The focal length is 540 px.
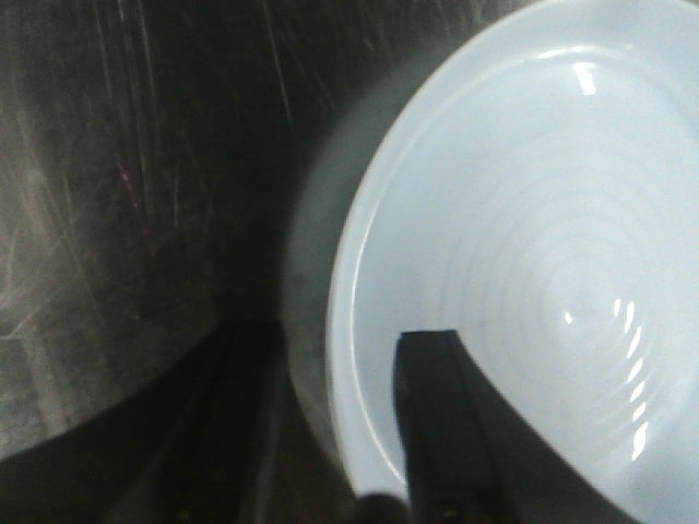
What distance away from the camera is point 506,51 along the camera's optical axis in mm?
156

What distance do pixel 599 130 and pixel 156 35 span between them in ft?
0.447

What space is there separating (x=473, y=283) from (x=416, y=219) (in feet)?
0.094

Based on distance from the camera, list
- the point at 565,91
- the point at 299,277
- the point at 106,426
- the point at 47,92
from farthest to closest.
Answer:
the point at 565,91, the point at 299,277, the point at 47,92, the point at 106,426

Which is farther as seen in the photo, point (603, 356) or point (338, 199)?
point (603, 356)

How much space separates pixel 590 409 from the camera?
180 millimetres

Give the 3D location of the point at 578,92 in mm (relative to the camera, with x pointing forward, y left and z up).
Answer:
(171, -76, 46)

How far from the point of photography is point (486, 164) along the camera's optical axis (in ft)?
0.521

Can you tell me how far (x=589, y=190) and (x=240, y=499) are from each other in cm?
15.0

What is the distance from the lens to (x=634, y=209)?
18.1cm

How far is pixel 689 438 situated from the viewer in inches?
7.40

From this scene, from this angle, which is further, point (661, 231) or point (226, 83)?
point (661, 231)

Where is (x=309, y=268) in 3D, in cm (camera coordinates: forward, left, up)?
(13.9, 0.7, -0.7)

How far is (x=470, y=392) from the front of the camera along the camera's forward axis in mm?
87

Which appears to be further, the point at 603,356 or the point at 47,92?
the point at 603,356

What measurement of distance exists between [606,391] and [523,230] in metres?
0.063

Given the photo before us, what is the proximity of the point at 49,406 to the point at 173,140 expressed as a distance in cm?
6.7

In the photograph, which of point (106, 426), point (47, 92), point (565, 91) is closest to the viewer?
point (106, 426)

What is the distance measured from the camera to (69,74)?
118 millimetres

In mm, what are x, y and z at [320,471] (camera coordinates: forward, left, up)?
(147, 4, -63)

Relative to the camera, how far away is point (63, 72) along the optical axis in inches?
4.66

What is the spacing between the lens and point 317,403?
0.478 feet

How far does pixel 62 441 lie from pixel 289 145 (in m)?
0.085
